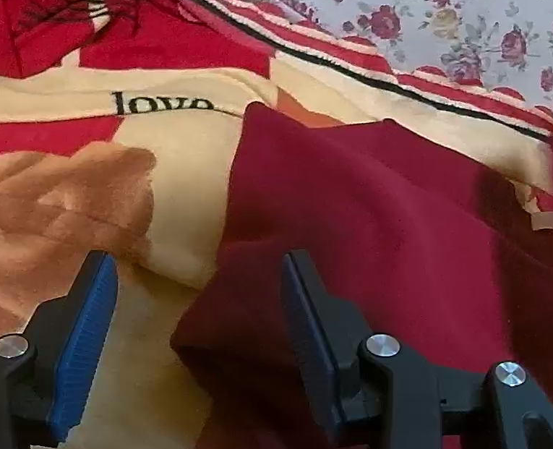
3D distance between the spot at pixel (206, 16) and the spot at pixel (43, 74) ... 117 mm
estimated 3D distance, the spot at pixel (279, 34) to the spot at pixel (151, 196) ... 178 mm
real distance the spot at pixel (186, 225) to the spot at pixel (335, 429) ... 123 mm
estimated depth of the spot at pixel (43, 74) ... 230 mm
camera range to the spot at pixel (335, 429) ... 77 mm
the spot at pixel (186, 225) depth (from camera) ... 183 mm
